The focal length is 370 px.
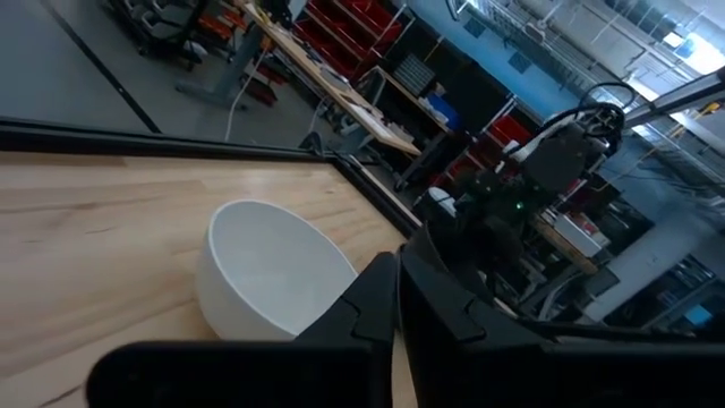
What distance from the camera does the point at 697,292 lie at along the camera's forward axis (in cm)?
395.9

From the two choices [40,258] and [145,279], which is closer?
[40,258]

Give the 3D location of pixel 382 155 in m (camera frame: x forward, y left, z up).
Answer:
(4.761, -0.226, 0.670)

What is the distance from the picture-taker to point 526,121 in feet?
13.106

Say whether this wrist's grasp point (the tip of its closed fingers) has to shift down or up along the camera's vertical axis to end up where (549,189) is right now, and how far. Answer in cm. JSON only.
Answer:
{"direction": "up", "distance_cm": 4.0}

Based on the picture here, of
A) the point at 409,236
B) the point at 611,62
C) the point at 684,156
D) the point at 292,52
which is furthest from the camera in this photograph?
the point at 684,156

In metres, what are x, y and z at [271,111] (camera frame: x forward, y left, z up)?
(3.754, 0.959, 0.983)

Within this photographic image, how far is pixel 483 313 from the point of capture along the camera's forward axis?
0.067 metres

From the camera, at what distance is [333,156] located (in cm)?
82.5

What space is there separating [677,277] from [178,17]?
219.52 inches

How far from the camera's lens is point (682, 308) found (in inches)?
157.57

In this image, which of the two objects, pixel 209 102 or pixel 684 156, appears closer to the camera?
pixel 209 102

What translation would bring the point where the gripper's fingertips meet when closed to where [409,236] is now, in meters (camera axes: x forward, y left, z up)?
(0.675, -0.085, -0.042)

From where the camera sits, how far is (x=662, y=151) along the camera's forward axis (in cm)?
408.1

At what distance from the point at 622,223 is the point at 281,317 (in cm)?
493.9

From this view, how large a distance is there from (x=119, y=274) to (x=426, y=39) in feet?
15.752

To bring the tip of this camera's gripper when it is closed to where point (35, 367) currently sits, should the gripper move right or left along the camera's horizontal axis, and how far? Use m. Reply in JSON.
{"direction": "left", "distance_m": 0.187}

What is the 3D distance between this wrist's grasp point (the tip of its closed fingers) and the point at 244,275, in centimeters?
25.0

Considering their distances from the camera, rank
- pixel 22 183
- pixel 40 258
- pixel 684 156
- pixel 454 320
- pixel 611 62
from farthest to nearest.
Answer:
pixel 684 156 > pixel 611 62 > pixel 22 183 > pixel 40 258 > pixel 454 320

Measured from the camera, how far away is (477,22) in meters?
4.377

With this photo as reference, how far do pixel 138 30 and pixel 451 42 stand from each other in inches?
130.04

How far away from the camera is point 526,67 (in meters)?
4.201

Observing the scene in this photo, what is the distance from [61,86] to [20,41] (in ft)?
1.201

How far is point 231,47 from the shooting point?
3.694 metres

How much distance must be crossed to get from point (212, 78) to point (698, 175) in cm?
517.2

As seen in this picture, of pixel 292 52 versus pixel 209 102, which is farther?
pixel 209 102

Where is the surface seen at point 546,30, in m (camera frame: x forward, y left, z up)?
(3.894, -1.948, 1.902)
